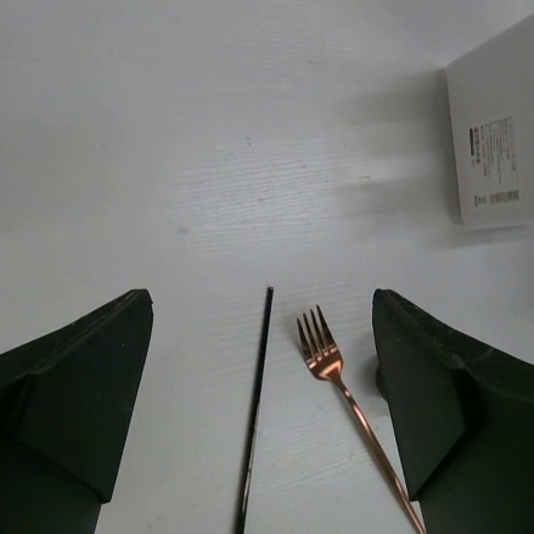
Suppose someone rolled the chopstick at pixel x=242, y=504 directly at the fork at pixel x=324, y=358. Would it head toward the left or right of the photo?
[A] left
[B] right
[B] right

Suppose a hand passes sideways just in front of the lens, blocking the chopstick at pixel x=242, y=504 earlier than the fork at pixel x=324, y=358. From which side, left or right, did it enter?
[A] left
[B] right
[A] left

